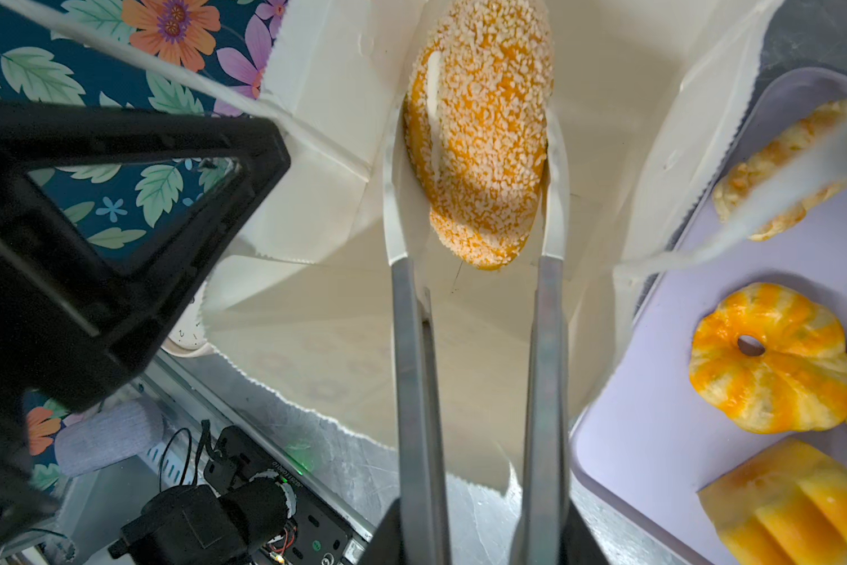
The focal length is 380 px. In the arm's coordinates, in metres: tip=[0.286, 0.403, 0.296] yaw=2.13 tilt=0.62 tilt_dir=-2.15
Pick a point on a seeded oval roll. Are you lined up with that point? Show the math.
Seeded oval roll: at (484, 118)
Going straight down, the gripper lands at: (475, 515)
Gap right in the picture ≈ -0.005 m (as if seen from straight overhead; perspective puts the point's pixel right of the landing spot)
Gap up in the picture ≈ 0.114 m
Picture right, in the arm's axes = (cos(yaw), sin(yaw)) = (cos(2.13), sin(2.13)) = (-0.531, 0.848)
Picture up, in the arm's axes = (-sin(yaw), cos(yaw)) = (-0.848, -0.531)
Move = gap right · picture right + gap up · picture up = -0.005 · (-0.531, 0.848) + 0.114 · (-0.848, -0.531) = (-0.094, -0.065) m
New position = tip + move = (0.286, 0.403) + (-0.094, -0.065) = (0.192, 0.338) m
Length of the move = √((-0.094)² + (-0.065)²) = 0.114 m
Lined up (within 0.02 m)? 0.114 ≥ 0.02, so no
